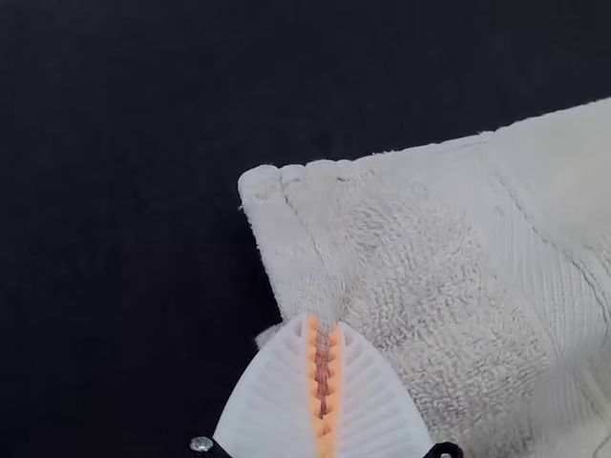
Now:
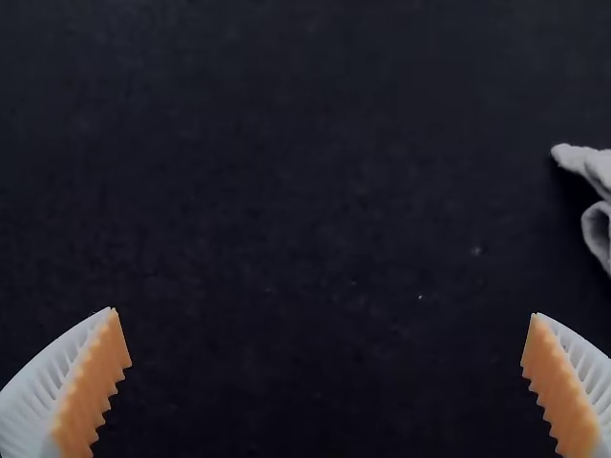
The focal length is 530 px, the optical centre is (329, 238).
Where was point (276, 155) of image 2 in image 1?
[142, 169]
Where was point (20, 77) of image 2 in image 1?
out of view
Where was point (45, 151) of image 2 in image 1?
out of view
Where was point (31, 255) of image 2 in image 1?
out of view
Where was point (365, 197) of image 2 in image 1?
hidden
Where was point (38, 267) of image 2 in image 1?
out of view
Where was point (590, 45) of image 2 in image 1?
out of view
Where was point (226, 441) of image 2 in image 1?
out of view
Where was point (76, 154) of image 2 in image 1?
out of view
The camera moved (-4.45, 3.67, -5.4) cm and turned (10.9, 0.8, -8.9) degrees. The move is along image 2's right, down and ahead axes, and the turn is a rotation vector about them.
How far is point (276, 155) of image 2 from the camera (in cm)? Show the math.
Same point in image 1: (142, 169)
Lens distortion: too large to triangulate
Depth ≈ 23.5 cm
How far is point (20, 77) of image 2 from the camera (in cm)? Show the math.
Same point in image 1: out of view, so can't triangulate
Depth ≈ 25.0 cm
